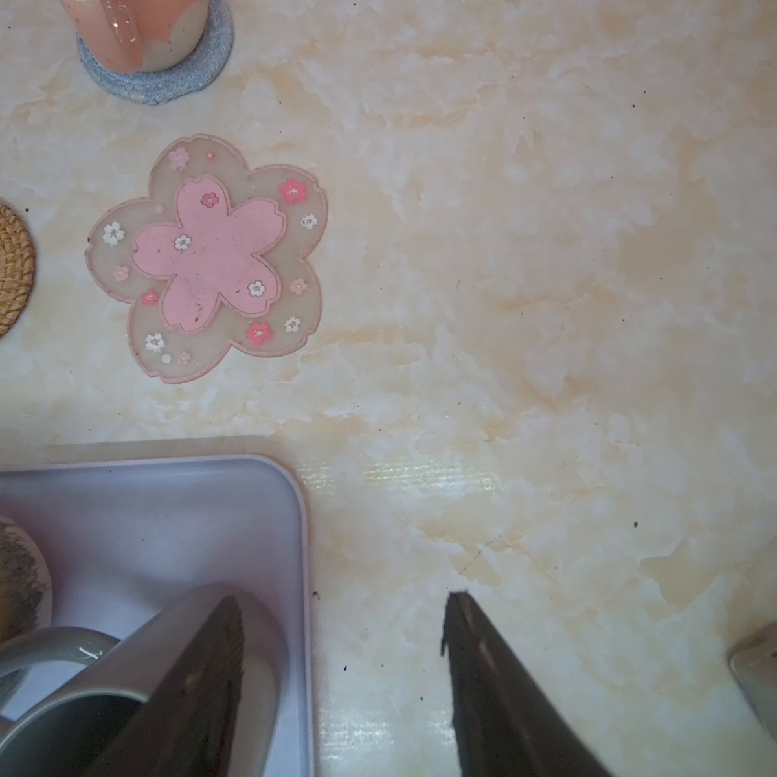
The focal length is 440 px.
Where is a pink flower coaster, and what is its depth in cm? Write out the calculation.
Location: (197, 252)
Endpoints: (98, 283), (326, 221)
Size in pixels = √((326 − 98)² + (283 − 221)²) = 236 px
Real size ≈ 15.0 cm
Depth = focal length × real size / size in pixels = 440 × 15.0 / 236 = 28.0 cm
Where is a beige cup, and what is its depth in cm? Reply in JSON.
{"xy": [136, 33], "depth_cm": 24.6}
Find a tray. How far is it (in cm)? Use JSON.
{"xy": [140, 529], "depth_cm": 24.5}
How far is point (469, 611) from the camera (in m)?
0.085
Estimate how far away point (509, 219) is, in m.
0.280
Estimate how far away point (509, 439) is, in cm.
25.5
